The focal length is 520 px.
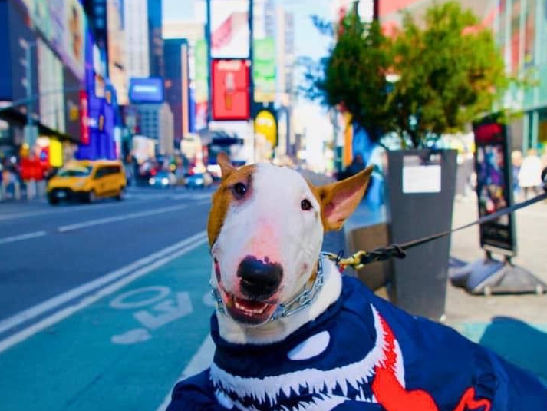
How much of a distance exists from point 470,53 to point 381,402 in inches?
176

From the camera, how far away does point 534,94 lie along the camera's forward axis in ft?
85.7

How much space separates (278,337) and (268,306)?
0.14 meters

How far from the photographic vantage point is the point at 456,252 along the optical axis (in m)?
8.49

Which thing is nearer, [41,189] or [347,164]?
[347,164]

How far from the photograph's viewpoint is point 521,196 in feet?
68.5

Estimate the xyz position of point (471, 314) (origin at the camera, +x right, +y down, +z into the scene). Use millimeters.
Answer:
(1797, 989, 4757)

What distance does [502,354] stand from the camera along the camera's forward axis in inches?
148

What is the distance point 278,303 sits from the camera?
5.03ft

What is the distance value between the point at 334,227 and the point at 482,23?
490 centimetres

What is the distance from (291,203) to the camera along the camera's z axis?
5.50 feet

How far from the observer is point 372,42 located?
5.72 metres

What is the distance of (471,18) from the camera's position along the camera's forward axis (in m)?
5.44

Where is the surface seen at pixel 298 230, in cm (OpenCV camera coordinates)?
(8, 8, 162)

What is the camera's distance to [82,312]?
4872 millimetres

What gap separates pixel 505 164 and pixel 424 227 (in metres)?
1.50

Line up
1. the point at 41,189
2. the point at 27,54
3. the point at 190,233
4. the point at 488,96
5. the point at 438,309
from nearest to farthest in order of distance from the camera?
the point at 438,309
the point at 488,96
the point at 190,233
the point at 41,189
the point at 27,54

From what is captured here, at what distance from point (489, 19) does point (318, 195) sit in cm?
3392

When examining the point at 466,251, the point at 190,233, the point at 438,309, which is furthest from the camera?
the point at 190,233

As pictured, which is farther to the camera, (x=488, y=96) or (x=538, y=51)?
(x=538, y=51)

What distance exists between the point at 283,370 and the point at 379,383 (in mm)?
292

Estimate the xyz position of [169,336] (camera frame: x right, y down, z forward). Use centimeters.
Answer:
(-83, 105, 420)

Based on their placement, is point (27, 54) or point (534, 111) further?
point (27, 54)
